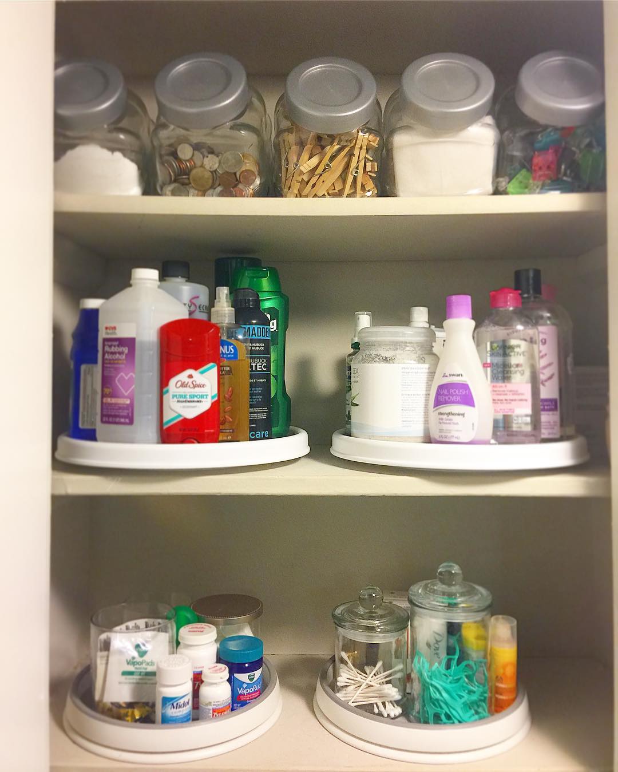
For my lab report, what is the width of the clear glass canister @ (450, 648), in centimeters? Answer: 9.0
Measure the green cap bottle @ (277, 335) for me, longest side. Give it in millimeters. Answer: 212
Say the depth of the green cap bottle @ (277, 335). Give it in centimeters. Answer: 109.1
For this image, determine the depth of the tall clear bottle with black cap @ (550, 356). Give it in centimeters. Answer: 102.2
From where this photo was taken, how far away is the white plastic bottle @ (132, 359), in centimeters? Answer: 96.6
